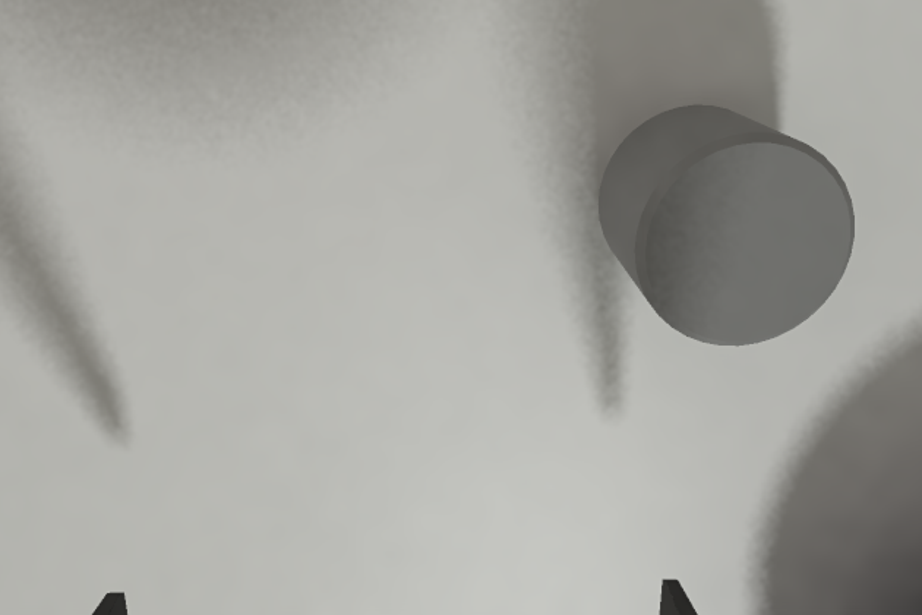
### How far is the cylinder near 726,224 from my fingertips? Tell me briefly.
8.5 centimetres, roughly.

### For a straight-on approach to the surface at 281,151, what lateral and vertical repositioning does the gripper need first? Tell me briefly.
Roughly 1.9 centimetres left and 7.4 centimetres up.

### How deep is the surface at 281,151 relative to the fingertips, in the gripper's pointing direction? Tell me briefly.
Approximately 2.9 centimetres.

